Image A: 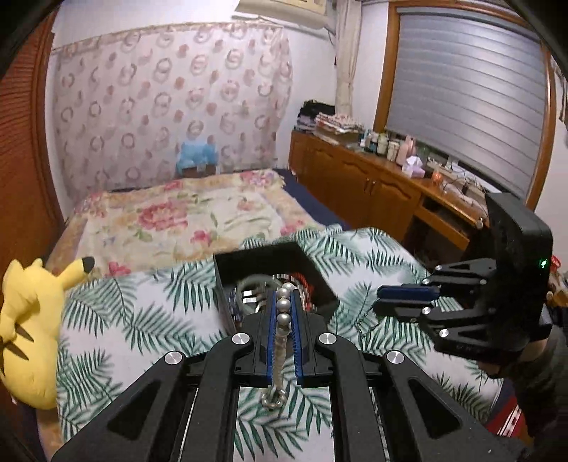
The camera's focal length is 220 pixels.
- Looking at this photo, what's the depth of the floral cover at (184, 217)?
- Around 0.96m
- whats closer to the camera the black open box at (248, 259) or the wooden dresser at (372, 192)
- The black open box
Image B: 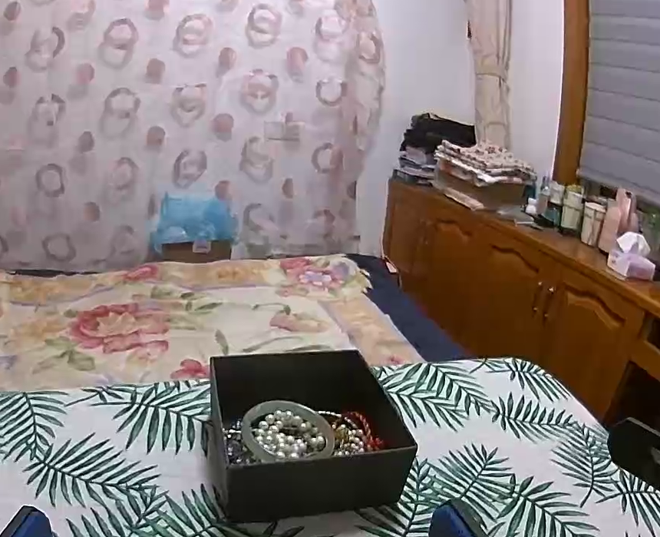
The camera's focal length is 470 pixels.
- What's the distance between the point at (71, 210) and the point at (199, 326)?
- Around 1.18m
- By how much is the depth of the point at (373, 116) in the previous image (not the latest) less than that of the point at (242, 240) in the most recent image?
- 0.58m
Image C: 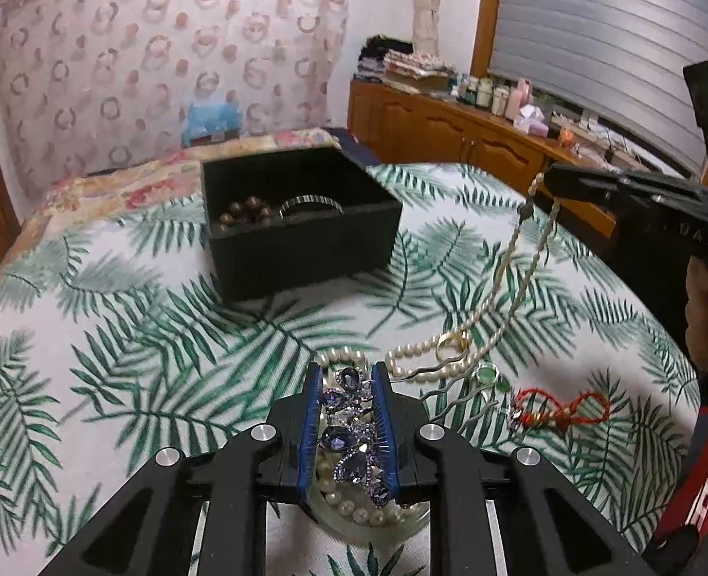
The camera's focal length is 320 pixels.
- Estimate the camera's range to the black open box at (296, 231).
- Around 0.18m
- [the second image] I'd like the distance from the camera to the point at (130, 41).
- Around 1.78m
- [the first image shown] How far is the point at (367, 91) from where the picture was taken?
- Around 1.58m
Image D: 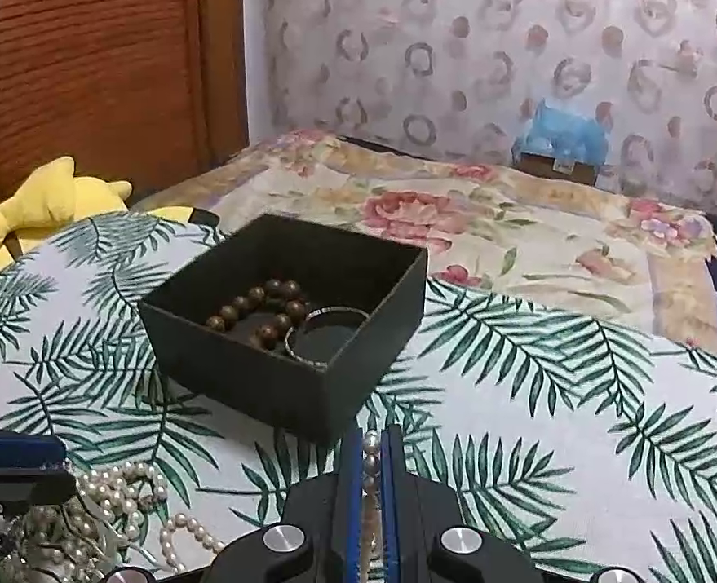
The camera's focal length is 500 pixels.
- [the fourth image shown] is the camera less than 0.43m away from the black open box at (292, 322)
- Yep
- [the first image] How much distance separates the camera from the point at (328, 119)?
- Around 1.60m
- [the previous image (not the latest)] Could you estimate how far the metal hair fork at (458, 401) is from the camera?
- Around 0.17m
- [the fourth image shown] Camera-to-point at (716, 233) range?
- Around 1.10m
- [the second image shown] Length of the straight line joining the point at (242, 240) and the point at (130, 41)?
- Around 1.08m
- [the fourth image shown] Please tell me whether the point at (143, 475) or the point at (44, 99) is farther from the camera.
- The point at (44, 99)
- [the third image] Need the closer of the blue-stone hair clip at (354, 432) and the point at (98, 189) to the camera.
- The blue-stone hair clip at (354, 432)
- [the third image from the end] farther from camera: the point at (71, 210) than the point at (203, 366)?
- Yep
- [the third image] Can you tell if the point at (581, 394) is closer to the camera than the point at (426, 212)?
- Yep
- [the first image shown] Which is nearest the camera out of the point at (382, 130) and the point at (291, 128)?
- The point at (382, 130)
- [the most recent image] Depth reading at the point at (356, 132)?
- Around 2.25m
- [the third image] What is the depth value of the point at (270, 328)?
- Around 0.19m
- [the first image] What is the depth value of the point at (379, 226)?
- Around 1.43m
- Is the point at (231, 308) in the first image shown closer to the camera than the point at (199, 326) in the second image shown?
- Yep
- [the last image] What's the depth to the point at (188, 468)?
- Around 0.24m
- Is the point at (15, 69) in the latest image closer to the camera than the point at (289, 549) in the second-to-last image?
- Nope
